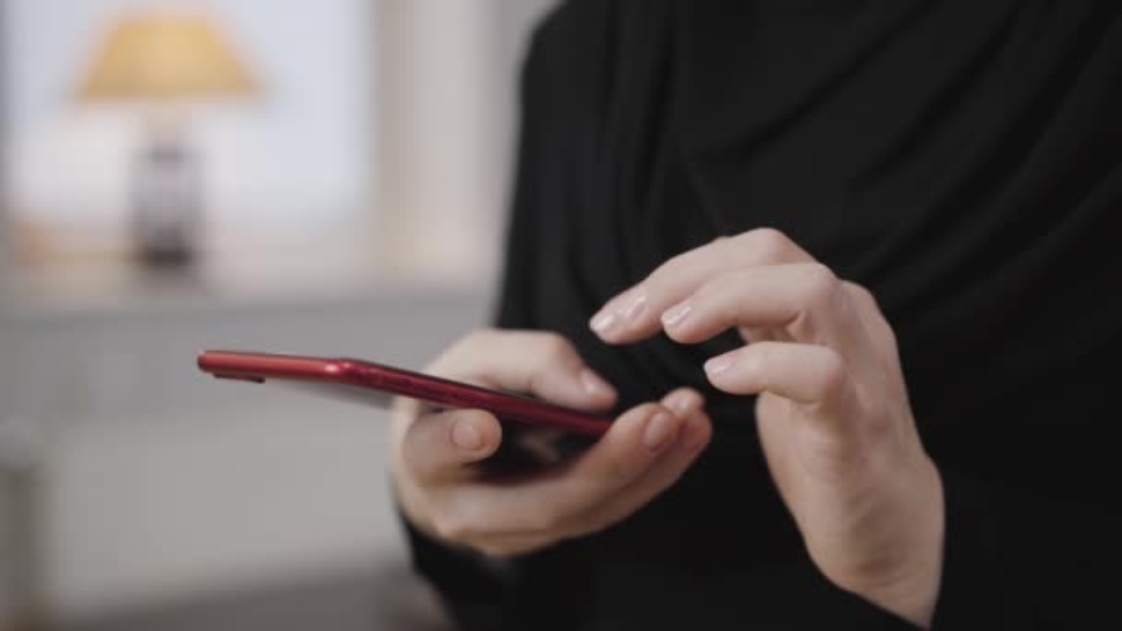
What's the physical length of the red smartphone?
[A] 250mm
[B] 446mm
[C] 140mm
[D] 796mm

C

